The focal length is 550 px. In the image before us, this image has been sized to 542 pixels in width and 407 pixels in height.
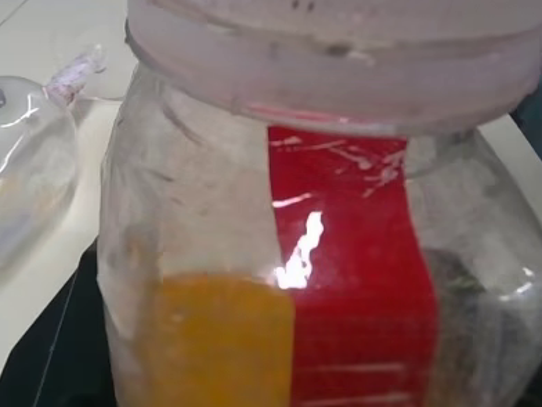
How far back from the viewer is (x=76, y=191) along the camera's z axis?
290mm

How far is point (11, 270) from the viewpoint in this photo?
0.24 metres

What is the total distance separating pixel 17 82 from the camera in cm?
24.7

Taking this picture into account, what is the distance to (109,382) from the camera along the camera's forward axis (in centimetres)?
6.1

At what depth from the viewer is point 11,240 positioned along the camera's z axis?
25.0 cm

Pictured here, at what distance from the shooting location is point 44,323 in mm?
67

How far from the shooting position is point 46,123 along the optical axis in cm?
25.5
